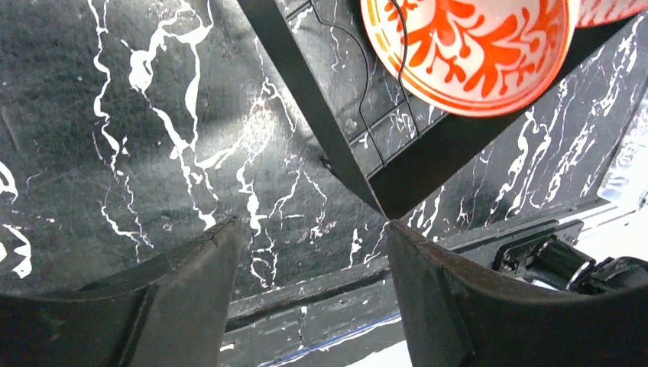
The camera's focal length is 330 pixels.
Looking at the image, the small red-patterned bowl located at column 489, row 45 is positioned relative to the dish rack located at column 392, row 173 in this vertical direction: up.
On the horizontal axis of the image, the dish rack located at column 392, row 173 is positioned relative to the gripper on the right.
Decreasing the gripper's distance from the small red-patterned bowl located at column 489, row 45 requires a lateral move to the right.
